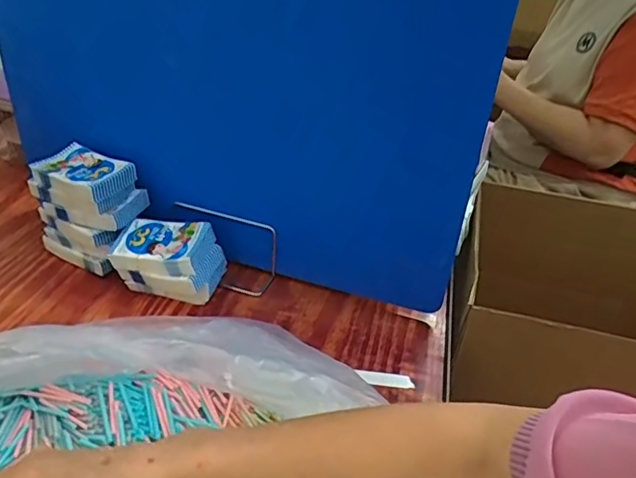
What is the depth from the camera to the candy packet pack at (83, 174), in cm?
67.6
